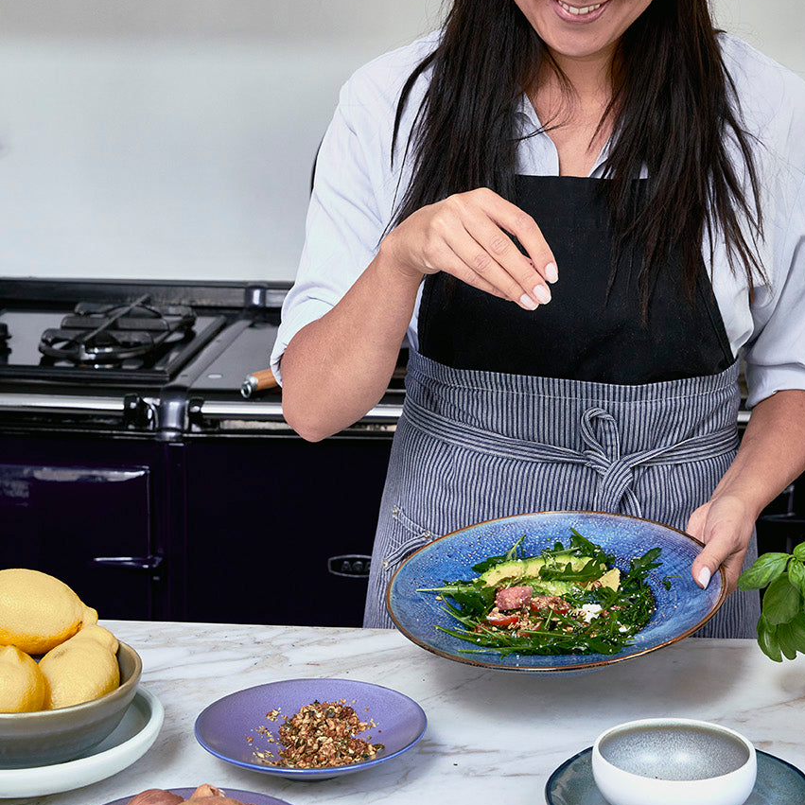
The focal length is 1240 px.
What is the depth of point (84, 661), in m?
0.844
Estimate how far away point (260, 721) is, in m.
0.911
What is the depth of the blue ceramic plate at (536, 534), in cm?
107.2
